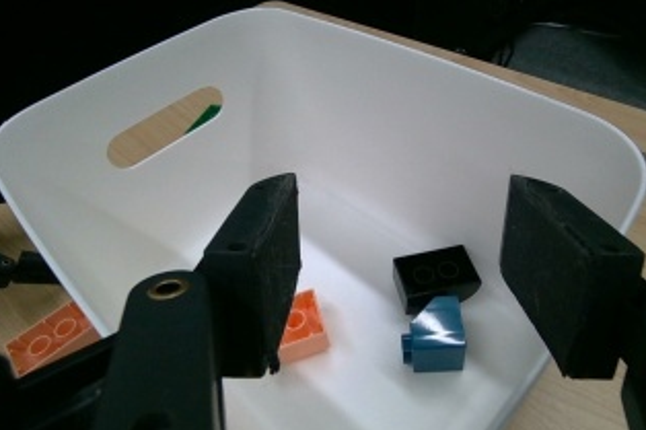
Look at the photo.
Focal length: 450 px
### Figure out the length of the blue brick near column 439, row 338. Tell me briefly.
Probably 4.0 cm.

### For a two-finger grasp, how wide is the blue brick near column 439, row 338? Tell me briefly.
2.8 cm or so.

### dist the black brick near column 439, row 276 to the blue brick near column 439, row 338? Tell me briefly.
It's about 4.4 cm.

